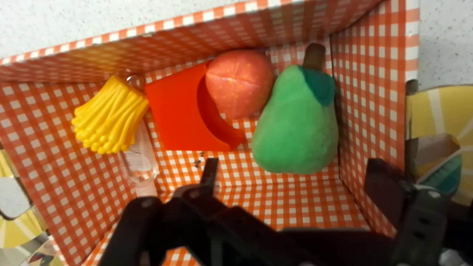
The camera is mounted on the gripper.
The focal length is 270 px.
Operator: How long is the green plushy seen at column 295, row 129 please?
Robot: ~7.6 cm
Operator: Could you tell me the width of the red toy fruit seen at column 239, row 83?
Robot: ~5.0 cm
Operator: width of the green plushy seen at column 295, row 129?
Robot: ~5.1 cm
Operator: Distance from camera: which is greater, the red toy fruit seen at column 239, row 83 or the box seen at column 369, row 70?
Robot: the red toy fruit
